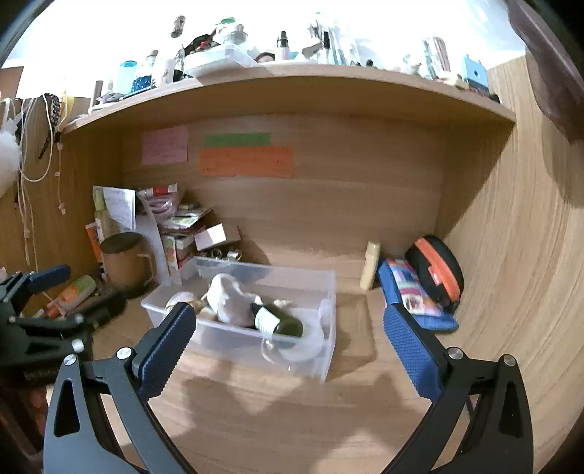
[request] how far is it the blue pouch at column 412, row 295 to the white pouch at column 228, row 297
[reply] 27.9 centimeters
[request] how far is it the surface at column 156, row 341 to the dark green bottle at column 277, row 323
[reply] 18.2 centimeters
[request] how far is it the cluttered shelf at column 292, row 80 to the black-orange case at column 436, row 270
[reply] 34.2 centimeters
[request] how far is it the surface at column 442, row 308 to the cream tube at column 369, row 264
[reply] 17.2 centimeters
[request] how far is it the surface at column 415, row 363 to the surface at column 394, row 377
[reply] 22.6 centimeters
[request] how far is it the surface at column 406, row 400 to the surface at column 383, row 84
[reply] 36.5 centimeters
